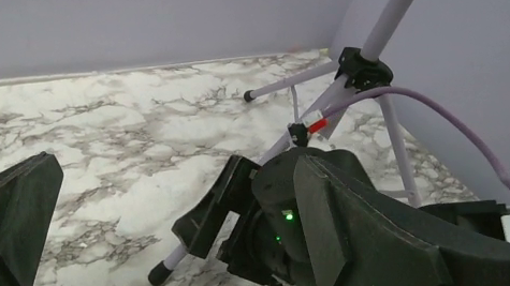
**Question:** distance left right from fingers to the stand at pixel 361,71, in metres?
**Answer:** 0.178 metres right, more or less.

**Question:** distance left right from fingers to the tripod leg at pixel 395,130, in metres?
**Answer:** 0.234 metres right, more or less.

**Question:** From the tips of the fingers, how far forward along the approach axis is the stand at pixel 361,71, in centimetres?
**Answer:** About 22.9 centimetres, forward only.

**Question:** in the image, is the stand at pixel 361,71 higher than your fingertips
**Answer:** Yes.

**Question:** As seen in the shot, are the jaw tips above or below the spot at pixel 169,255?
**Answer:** The jaw tips appear above the spot at pixel 169,255 in the shot.

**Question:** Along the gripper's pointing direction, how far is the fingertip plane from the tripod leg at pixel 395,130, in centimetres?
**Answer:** 20.8 centimetres forward.

